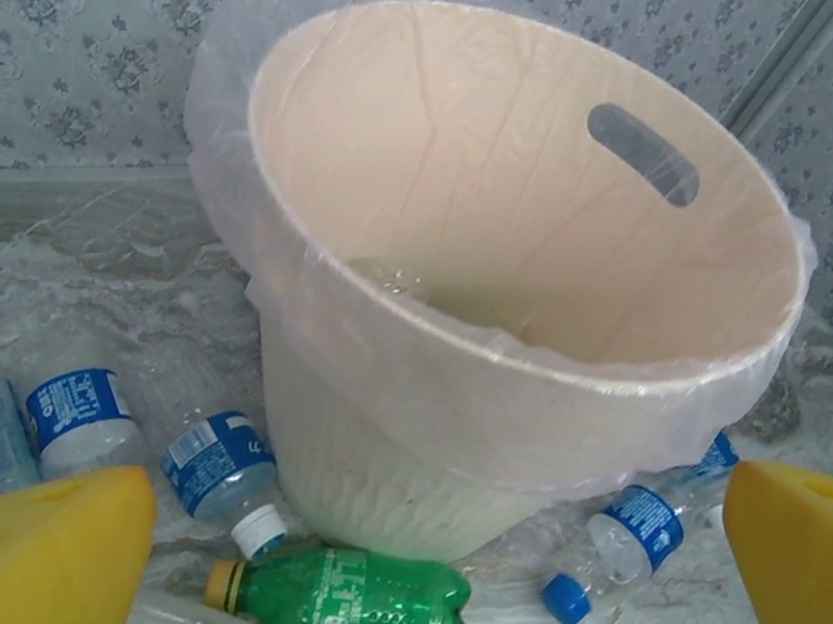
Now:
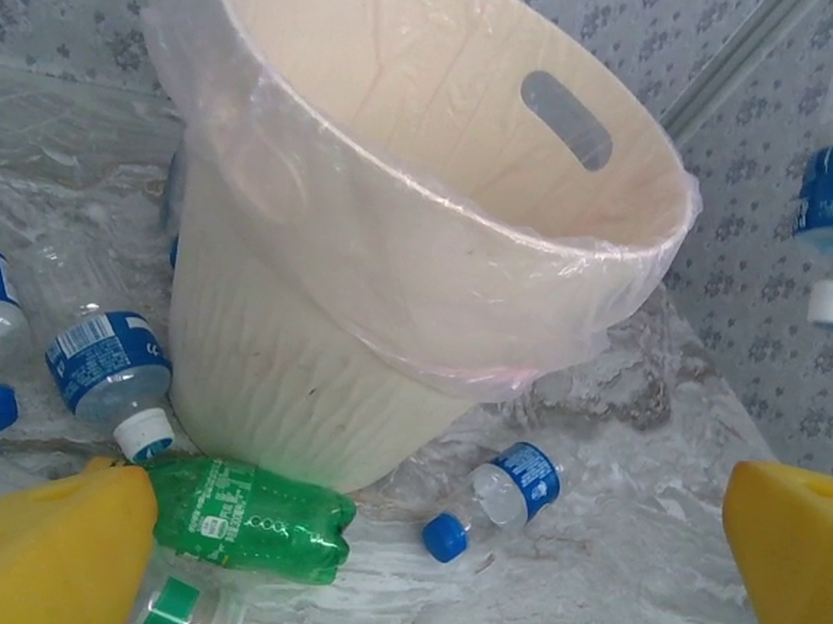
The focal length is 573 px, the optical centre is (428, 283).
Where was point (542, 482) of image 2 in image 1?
[664, 530]
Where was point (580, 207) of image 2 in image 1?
[670, 248]
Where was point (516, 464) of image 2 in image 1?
[633, 514]
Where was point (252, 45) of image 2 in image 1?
[294, 216]
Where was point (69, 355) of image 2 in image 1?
[180, 466]
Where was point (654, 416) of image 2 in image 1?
[782, 423]
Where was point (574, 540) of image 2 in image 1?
[707, 580]
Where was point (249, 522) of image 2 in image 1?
[367, 617]
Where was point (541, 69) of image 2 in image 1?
[607, 101]
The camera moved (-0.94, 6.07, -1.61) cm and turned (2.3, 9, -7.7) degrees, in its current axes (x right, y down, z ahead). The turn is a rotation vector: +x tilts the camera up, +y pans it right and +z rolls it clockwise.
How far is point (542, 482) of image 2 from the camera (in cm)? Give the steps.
Same point in image 1: (664, 530)
Lens distortion: small
With the camera's turn undone = (664, 530) rotated by (-2.3, -9, 7.7) degrees = (533, 569)
Shift in y = 569 - 482 = 87 px
Pixels from centre = 569 - 283 = 286 px
Depth = (focal length * move down - pixels from centre * move ahead) / shift = (573 * 6.07 - 286 * (-1.61)) / 87 = (3478.11 - (-460.46)) / 87 = 3938.57 / 87 = 45.3 cm
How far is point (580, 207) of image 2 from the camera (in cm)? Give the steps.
Same point in image 1: (670, 248)
Lens distortion: small
With the camera's turn undone = (670, 248) rotated by (-2.3, -9, 7.7) degrees = (571, 297)
Shift in y = 297 - 207 = 90 px
Pixels from centre = 297 - 283 = 14 px
Depth = (focal length * move down - pixels from centre * move ahead) / shift = (573 * 6.07 - 14 * (-1.61)) / 90 = (3478.11 - (-22.54)) / 90 = 3500.65 / 90 = 38.9 cm
